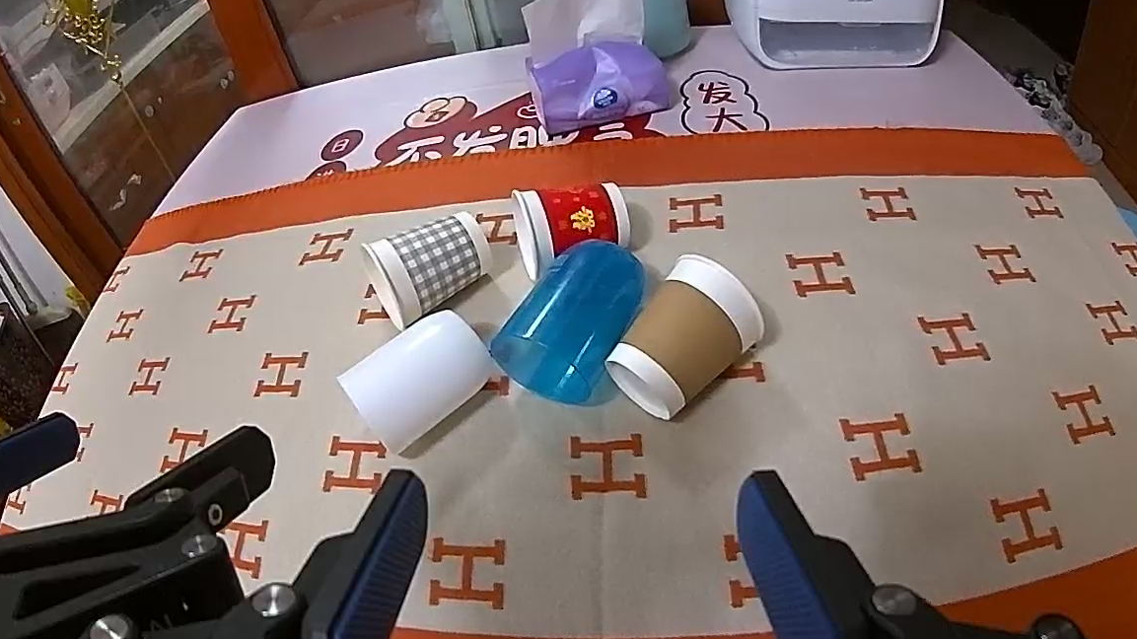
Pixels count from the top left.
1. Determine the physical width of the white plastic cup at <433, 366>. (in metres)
0.061 metres, roughly.
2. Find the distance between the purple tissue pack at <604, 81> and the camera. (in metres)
Close to 0.572 metres.
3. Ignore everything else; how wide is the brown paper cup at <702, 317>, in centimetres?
roughly 6.1 centimetres
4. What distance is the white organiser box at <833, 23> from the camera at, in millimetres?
That's 588 millimetres.
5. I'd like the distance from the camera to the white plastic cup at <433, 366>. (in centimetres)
Somewhere near 37.0 centimetres.
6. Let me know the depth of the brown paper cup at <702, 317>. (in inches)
It's 13.7 inches away.
